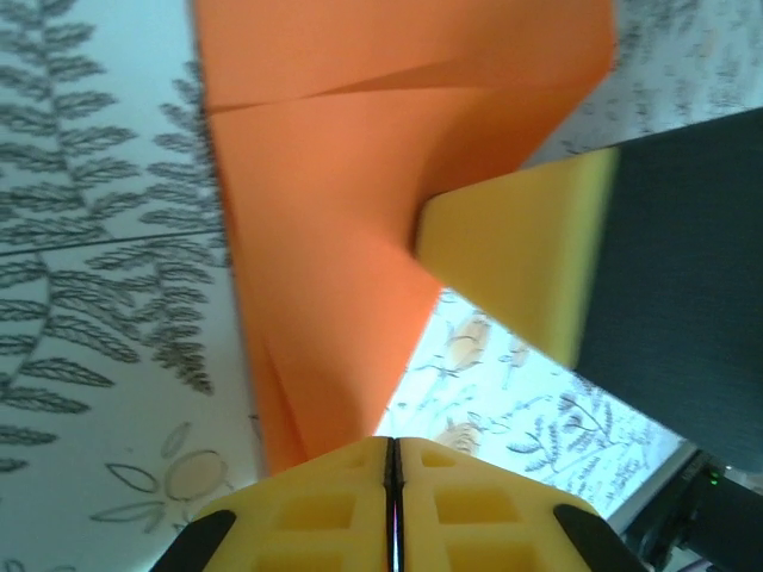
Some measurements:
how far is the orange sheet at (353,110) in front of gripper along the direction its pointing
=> Still 0.7 in.
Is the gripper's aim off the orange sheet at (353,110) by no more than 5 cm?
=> Nope
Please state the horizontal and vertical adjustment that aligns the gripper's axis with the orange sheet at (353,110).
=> It's 0.3 in to the left and 2.5 in up in the gripper's frame.
